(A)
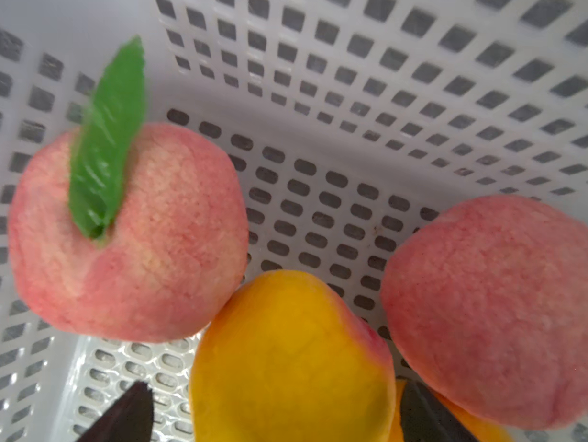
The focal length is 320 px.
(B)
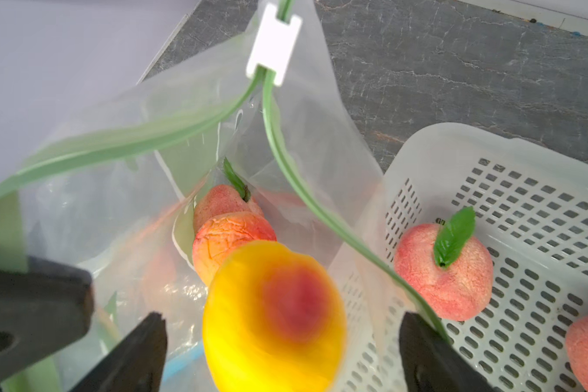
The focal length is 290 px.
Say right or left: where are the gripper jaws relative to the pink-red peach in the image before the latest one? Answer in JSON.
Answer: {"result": "right"}
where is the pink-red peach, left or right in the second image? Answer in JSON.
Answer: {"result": "right"}
